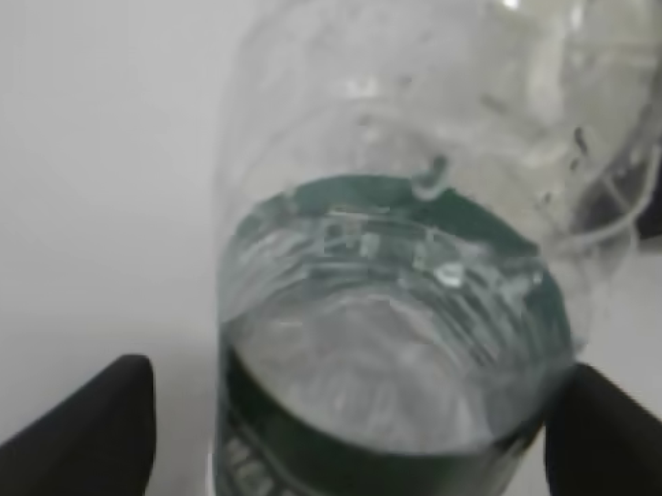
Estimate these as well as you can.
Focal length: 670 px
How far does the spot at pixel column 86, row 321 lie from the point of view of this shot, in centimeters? 18.5 centimeters from the camera.
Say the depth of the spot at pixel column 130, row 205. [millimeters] It's about 221 millimeters away.
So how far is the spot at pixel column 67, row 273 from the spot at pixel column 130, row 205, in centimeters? Somewhere around 3.4 centimeters.
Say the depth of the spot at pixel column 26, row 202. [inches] It's about 8.3 inches away.
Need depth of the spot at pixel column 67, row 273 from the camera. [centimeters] Estimated at 19.6 centimeters.
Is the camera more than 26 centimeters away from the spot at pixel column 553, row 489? No.
